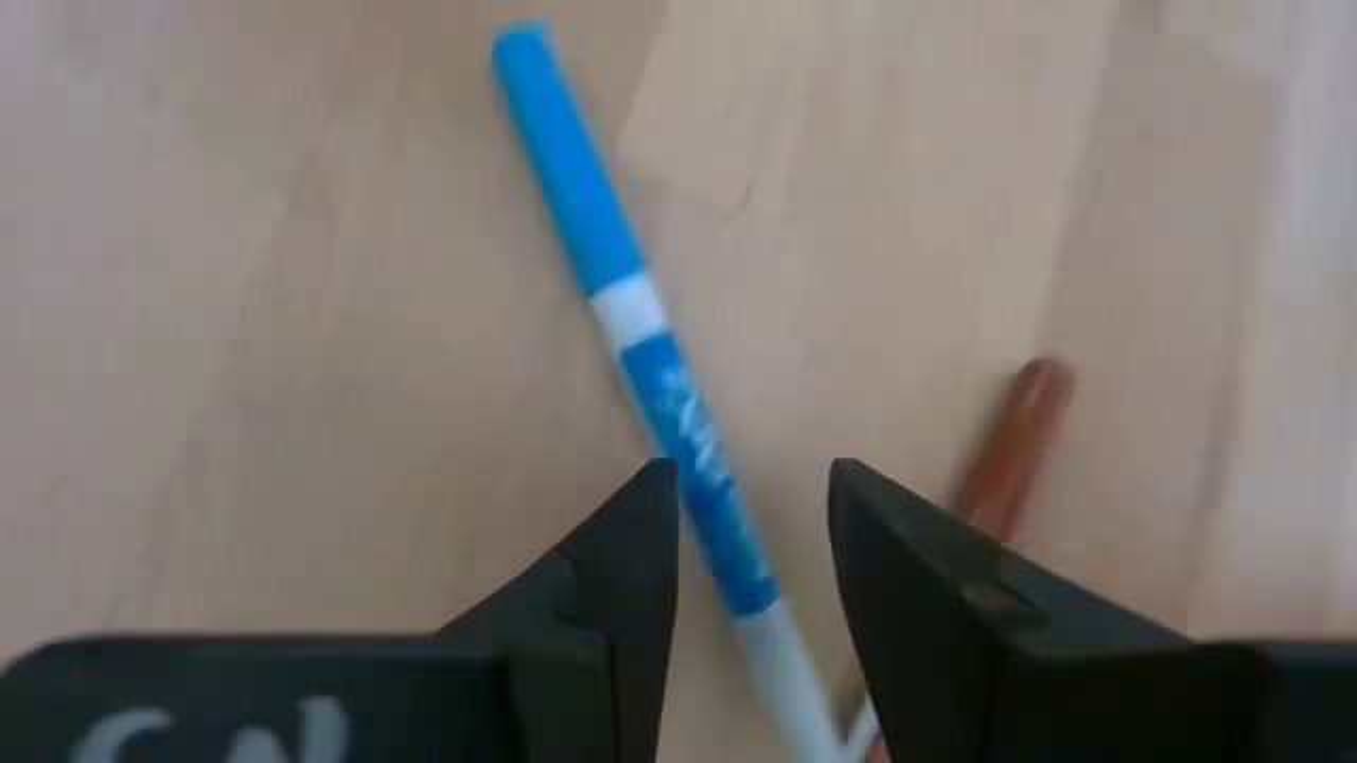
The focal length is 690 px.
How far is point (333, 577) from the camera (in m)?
0.110
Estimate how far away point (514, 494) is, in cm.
11.8
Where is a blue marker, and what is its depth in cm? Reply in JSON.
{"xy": [637, 340], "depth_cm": 11.7}
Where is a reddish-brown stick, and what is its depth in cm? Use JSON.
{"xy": [1014, 446], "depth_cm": 13.3}
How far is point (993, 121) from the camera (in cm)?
14.8
